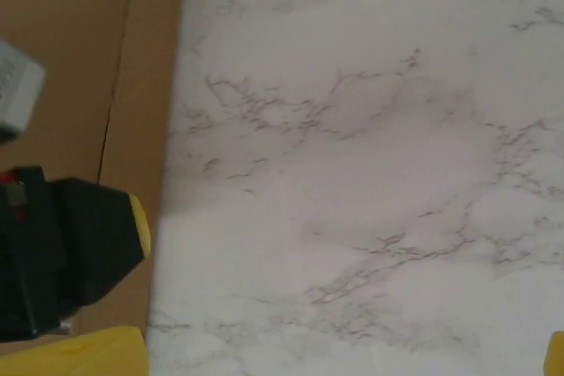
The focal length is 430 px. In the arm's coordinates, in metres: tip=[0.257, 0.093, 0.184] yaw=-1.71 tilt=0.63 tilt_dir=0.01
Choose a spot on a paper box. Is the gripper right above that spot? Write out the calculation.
Paper box: at (84, 54)
Where the gripper would land: (376, 300)
Error right in the picture ~ -0.208 m
Error up in the picture ~ 0.170 m
Picture right, in the arm's axes = (cos(yaw), sin(yaw)) = (cos(-1.71), sin(-1.71)) = (-0.139, -0.990)
Picture up, in the arm's axes = (-sin(yaw), cos(yaw)) = (0.990, -0.139)
Move = error right * picture right + error up * picture up = -0.208 * (-0.139, -0.990) + 0.170 * (0.990, -0.139) = (0.197, 0.182) m
Target = tip + move = (0.257, 0.093) + (0.197, 0.182) = (0.454, 0.275) m
Distance to move = sqrt(0.197**2 + 0.182**2) = 0.268 m
Lined up (within 0.02 m)? 0.268 >= 0.02, so no
